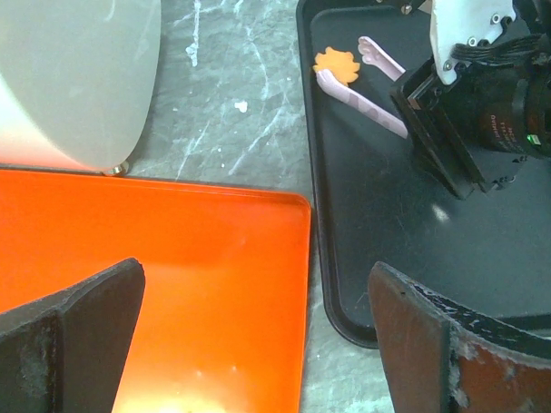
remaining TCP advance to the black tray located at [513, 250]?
11.2 cm

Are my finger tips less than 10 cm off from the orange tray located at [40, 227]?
no

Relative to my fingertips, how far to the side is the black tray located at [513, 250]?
21.4 cm to the right

